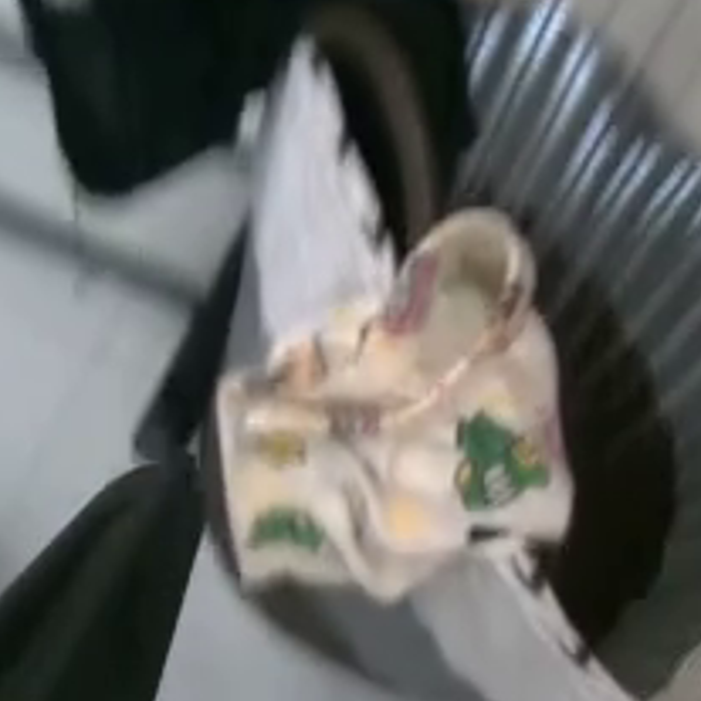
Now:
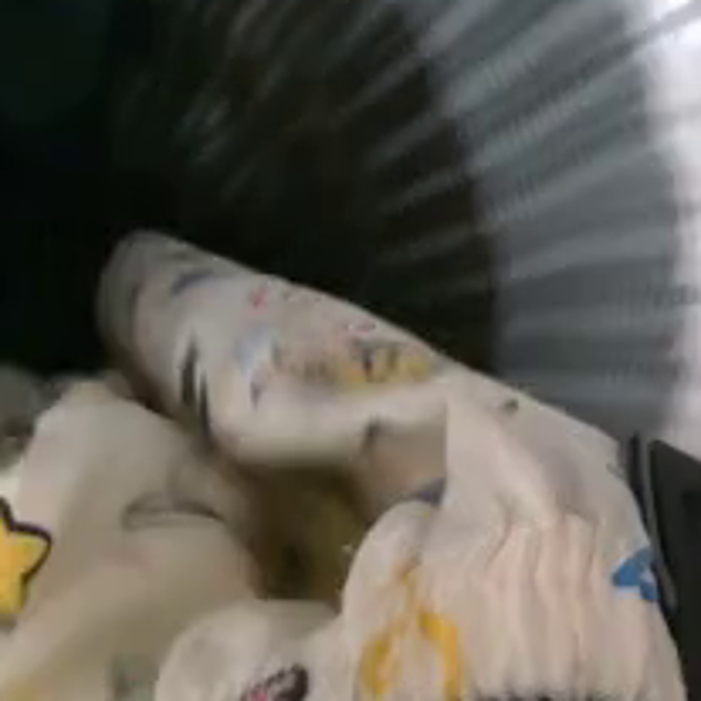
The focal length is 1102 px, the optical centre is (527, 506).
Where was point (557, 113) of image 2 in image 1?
out of view
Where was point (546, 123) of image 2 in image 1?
[696, 312]
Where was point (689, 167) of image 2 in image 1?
out of view
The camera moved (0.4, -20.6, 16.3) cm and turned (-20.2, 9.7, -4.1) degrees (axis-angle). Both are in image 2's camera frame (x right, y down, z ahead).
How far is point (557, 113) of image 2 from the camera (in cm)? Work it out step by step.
Match in image 1: out of view, so can't triangulate
Depth ≈ 50.1 cm
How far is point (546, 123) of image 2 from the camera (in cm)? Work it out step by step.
Match in image 1: (696, 312)
Lens distortion: small
Without the rotation = (696, 312) rotated by (20.2, -9.7, 4.1) degrees = (547, -121)
Parallax in y = -121 - 123 = -244 px
Pixels from centre = -121 - 506 = -627 px
Depth = (focal length * move down - pixels from centre * move ahead) / parallax = (1102 * (-20.6) - (-627) * 16.3) / (-244) = (-22701.2 - (-10220.1)) / (-244) = -12481.1 / (-244) = 51.2 cm
